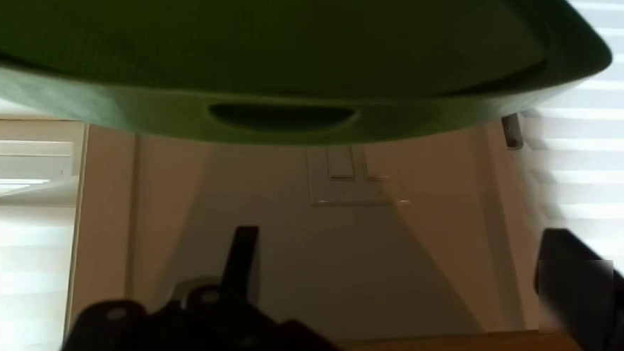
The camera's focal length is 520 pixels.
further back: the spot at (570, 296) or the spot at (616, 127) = the spot at (616, 127)
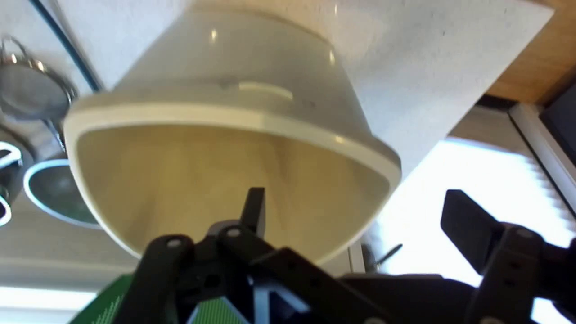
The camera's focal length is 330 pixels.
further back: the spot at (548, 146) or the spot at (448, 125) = the spot at (548, 146)
